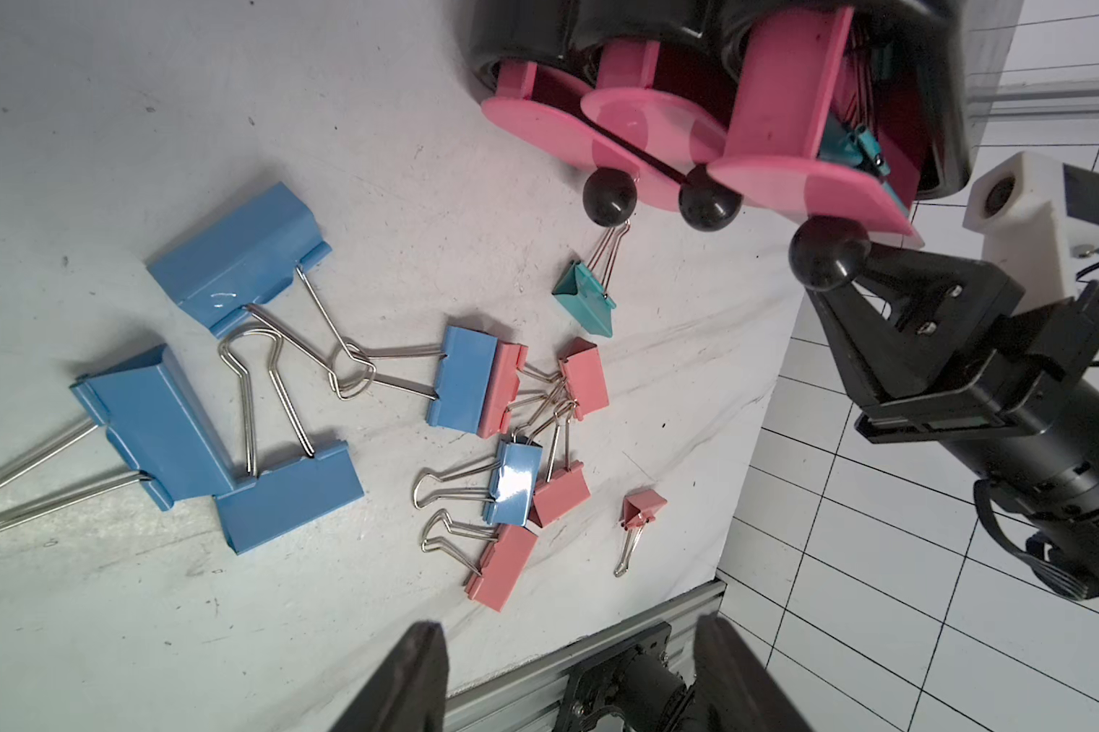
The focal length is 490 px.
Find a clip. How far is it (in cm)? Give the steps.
Pixel: (289, 494)
Endpoints: (219, 346), (301, 524)
Size in the image = √((301 - 219)² + (524 - 346)²) = 196 px
True size ≈ 7.5 cm
Depth = focal length × true size / size in the image = 490 × 7.5 / 196 = 18.8 cm
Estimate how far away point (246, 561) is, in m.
0.21
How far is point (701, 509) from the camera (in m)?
0.61
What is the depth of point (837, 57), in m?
0.13
